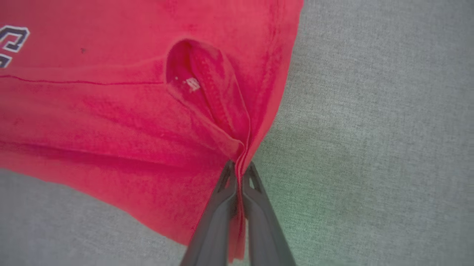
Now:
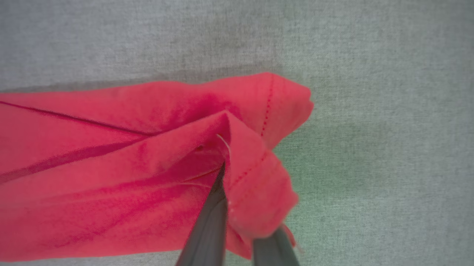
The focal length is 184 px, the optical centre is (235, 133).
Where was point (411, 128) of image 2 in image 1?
out of view
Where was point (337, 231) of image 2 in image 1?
out of view
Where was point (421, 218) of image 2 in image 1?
out of view
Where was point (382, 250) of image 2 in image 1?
out of view
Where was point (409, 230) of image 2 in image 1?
out of view
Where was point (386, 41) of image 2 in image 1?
out of view
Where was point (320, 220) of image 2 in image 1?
out of view
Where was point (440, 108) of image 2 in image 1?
out of view
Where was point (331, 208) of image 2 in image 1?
out of view
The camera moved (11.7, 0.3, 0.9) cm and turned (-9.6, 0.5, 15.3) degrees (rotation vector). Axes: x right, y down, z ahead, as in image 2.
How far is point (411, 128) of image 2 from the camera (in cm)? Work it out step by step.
Match in image 1: out of view, so can't triangulate
Depth by eye ≈ 12.0 cm
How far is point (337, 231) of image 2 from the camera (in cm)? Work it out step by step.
Match in image 1: out of view, so can't triangulate
Depth by eye ≈ 12.4 cm
